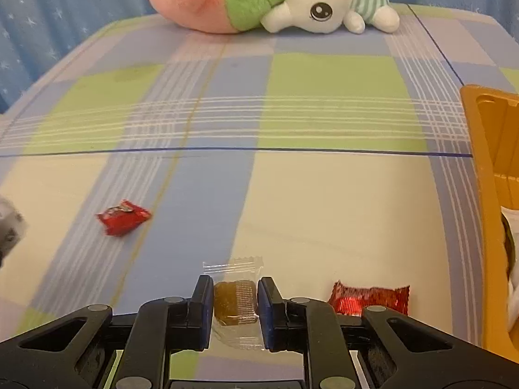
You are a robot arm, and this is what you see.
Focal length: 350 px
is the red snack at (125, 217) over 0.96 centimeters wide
Yep

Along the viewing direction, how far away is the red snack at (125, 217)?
Roughly 25.6 centimeters

